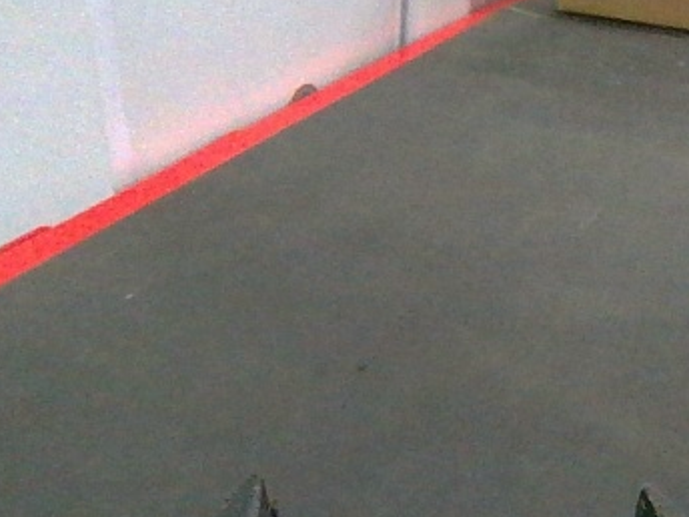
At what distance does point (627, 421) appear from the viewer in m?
0.47

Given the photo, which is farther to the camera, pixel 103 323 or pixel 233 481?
pixel 103 323

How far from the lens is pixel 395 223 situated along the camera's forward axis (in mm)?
703

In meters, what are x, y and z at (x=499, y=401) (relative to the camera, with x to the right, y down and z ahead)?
(0.095, 0.089, 0.486)

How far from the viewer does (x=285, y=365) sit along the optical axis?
0.52m

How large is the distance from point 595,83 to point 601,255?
0.50 meters

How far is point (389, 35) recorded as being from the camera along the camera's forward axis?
3.914 feet

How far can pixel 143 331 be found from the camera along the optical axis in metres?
0.56

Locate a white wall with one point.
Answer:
[31, 11]

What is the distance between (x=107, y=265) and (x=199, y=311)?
0.336ft

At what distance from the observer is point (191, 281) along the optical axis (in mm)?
613

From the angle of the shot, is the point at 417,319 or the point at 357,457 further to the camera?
the point at 417,319

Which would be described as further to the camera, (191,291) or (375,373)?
(191,291)

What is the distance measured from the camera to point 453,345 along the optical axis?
54.0 cm

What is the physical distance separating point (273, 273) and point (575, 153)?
400 millimetres

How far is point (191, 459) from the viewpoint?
0.44m

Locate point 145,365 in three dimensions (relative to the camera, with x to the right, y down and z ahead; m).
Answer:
(-0.129, 0.070, 0.520)

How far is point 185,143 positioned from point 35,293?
0.29m
